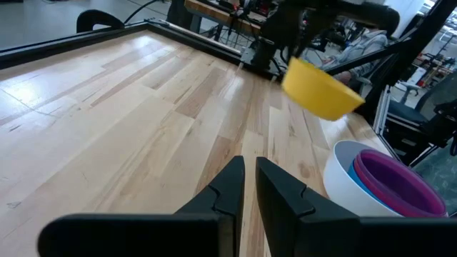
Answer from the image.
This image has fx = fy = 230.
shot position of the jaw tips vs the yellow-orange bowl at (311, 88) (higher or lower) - lower
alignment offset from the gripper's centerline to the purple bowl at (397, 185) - right: 250 mm, down: 147 mm
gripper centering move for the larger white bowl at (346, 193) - right: 137 mm, down: 120 mm
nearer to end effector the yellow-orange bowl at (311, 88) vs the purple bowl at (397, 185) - the yellow-orange bowl
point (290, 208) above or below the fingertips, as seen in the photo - below
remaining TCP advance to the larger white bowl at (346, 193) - 152 mm
